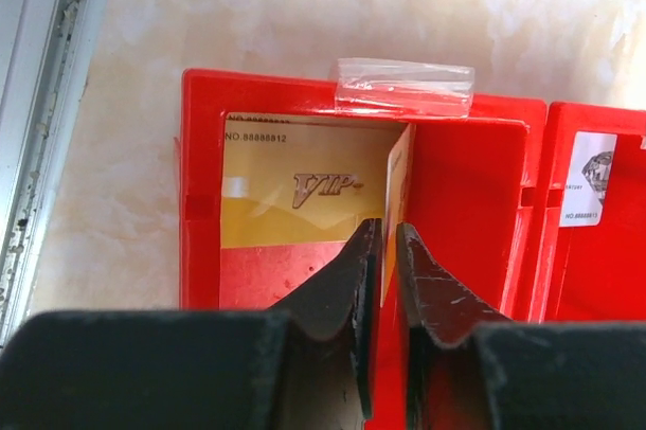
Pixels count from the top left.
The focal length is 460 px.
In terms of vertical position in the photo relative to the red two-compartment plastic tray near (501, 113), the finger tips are further down.
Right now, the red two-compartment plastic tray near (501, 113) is 5.6 cm from the gripper tips.
